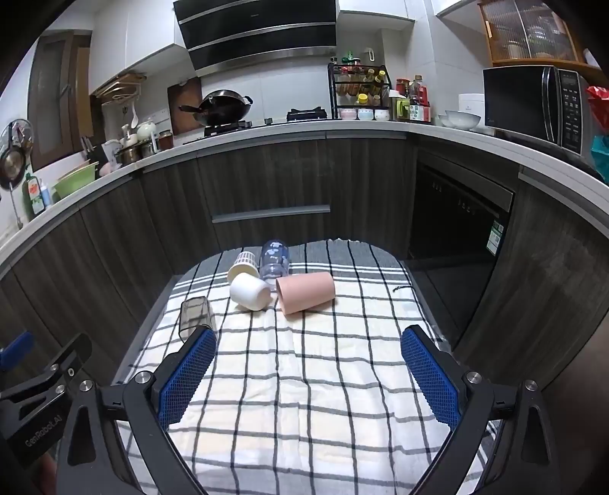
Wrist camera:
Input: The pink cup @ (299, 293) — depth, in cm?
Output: About 42.1 cm.
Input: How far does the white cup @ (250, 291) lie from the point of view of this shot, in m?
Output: About 0.435 m.
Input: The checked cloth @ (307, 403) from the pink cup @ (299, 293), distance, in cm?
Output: About 19.5 cm.
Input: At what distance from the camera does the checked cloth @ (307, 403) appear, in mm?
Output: About 292 mm.
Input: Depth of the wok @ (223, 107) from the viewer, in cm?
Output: About 92.2 cm.
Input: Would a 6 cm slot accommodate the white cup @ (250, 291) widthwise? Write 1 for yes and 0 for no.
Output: 0
